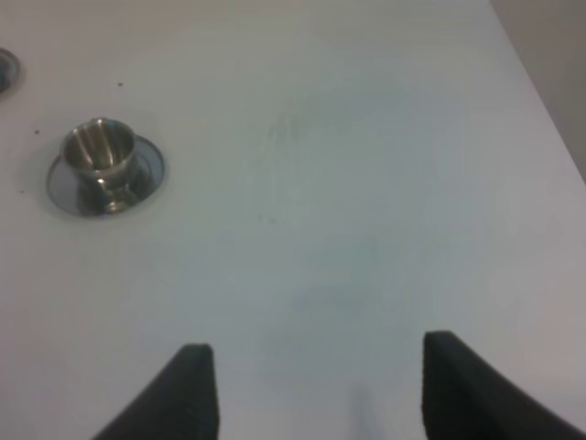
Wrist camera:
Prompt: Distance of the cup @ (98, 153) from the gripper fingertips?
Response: 14.6 in

